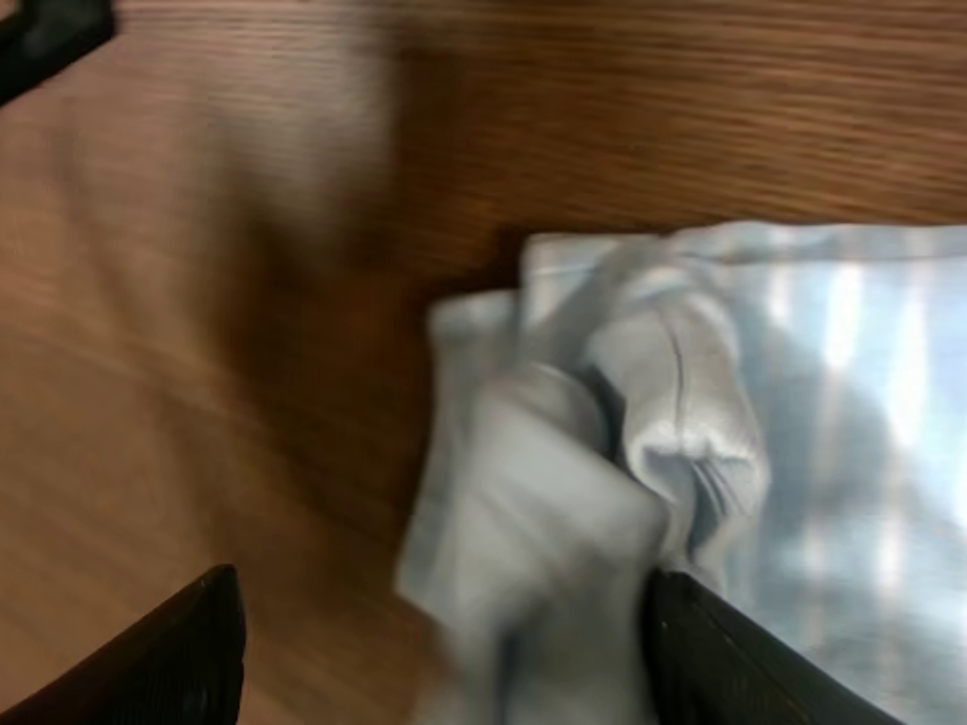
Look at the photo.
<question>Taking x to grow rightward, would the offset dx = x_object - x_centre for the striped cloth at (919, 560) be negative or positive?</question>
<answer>positive</answer>
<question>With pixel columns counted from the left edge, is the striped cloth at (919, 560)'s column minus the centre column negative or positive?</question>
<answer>positive</answer>
